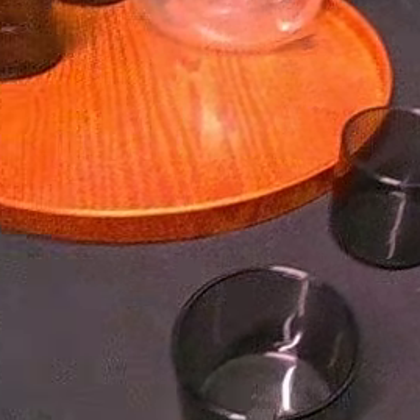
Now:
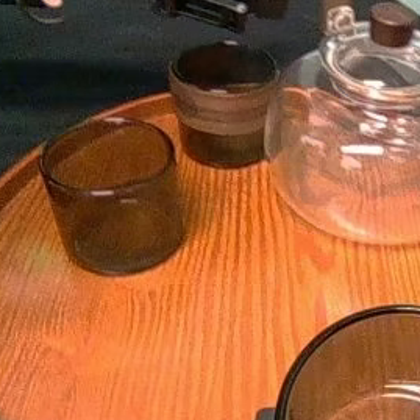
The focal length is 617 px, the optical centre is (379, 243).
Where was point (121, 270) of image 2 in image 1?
[8, 76]
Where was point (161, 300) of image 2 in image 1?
[52, 94]
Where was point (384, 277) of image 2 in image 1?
[245, 74]
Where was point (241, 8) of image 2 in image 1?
out of view
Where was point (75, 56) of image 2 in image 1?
out of view
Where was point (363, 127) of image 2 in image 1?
out of view
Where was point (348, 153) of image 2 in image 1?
out of view
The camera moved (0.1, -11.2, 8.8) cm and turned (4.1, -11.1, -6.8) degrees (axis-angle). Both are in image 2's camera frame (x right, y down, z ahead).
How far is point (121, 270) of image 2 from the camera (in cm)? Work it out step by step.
In image 1: (8, 76)
Lens distortion: too large to triangulate
Estimated depth ≈ 33.0 cm
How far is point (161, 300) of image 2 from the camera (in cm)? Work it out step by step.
In image 1: (52, 94)
Lens distortion: too large to triangulate
Estimated depth ≈ 32.5 cm
